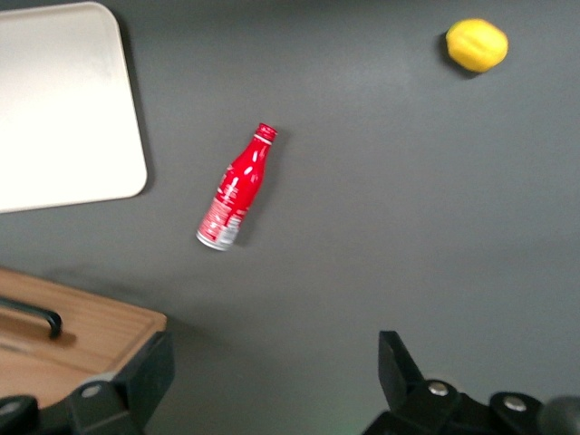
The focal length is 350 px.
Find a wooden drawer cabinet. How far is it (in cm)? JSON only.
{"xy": [63, 336], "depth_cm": 43.6}
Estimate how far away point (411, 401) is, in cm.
9.1
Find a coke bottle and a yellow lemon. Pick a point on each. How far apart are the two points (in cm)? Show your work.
Coke bottle: at (236, 188), depth ≈ 47.3 cm
Yellow lemon: at (477, 44), depth ≈ 45.0 cm
Offset in the image plane ≈ 36.7 cm
Depth offset = 47.3 - 45.0 = 2.3 cm
Total distance = sqrt(offset in the image plane^2 + depth offset^2) = sqrt(36.7^2 + 2.3^2) = 36.8 cm
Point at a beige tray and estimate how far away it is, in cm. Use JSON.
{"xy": [63, 109], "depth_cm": 50.7}
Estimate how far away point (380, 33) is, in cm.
49.0
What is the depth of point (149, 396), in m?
0.118
